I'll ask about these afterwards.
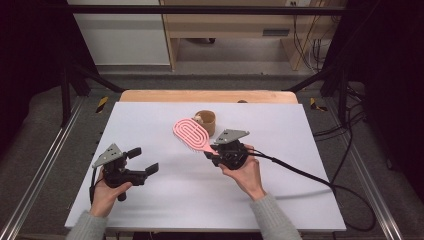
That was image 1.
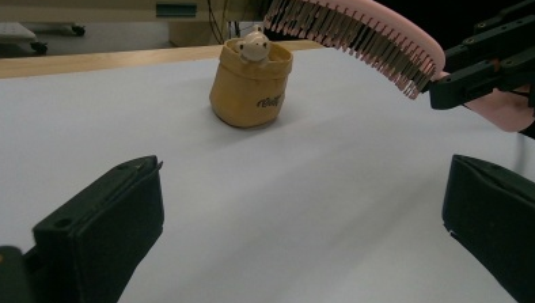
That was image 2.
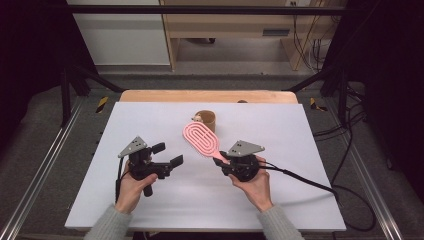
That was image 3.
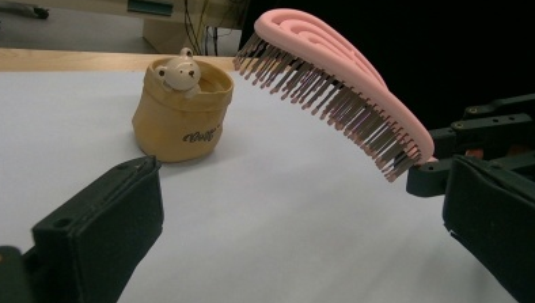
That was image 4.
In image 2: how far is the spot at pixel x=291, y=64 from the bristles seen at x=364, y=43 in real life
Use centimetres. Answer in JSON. {"value_cm": 15.4}
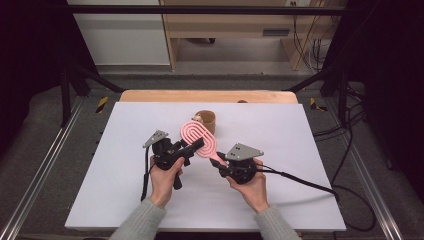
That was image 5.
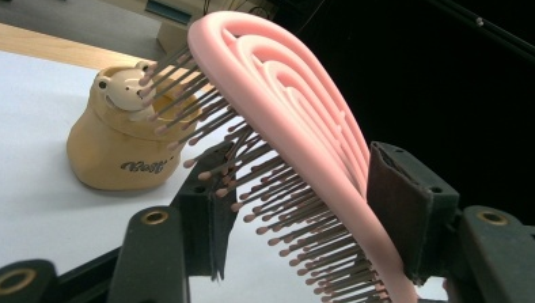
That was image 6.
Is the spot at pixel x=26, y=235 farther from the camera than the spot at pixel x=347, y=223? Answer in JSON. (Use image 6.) {"value": true}
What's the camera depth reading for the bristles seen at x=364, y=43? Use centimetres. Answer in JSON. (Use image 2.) {"value_cm": 16.8}
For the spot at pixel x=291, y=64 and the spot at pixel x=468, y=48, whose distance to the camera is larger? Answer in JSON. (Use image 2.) {"value": "spot at pixel x=291, y=64"}
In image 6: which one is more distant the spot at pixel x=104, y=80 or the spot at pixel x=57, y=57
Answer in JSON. {"value": "spot at pixel x=57, y=57"}
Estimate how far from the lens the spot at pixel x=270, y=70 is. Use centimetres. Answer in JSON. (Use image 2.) {"value_cm": 29.3}
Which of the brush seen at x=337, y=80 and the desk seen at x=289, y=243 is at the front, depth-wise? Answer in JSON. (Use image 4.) {"value": "brush"}
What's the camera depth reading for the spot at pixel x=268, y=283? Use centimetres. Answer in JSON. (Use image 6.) {"value_cm": 24.7}
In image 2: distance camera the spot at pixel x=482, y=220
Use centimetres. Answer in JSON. {"value_cm": 7.4}
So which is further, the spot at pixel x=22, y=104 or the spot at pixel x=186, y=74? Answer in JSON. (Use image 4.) {"value": "spot at pixel x=22, y=104"}
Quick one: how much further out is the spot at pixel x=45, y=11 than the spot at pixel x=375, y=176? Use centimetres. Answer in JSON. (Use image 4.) {"value_cm": 130.3}
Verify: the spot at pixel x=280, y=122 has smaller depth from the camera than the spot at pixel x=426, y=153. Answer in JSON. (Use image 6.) {"value": true}
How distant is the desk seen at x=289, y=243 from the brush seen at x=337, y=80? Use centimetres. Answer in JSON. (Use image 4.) {"value_cm": 16.5}
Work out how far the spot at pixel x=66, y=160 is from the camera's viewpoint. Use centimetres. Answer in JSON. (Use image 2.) {"value_cm": 23.7}
